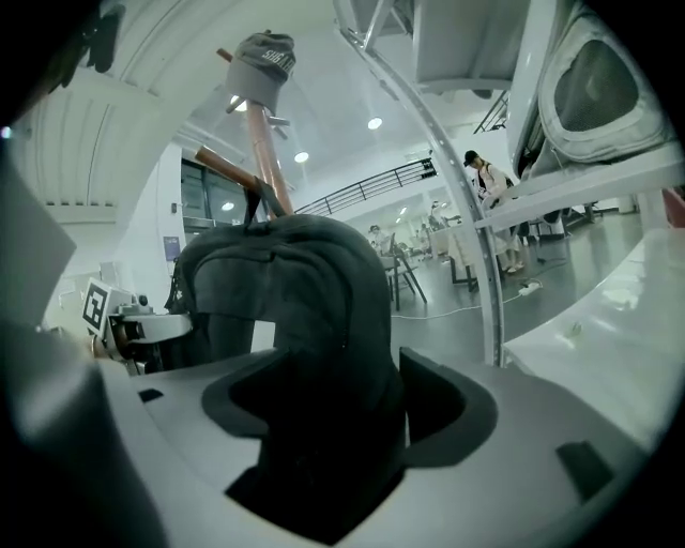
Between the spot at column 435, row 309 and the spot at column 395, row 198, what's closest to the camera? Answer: spot at column 435, row 309
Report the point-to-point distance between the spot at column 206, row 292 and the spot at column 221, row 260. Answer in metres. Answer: 0.04
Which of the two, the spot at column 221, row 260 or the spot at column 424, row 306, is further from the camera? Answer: spot at column 424, row 306
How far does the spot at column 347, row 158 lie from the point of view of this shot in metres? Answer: 4.93
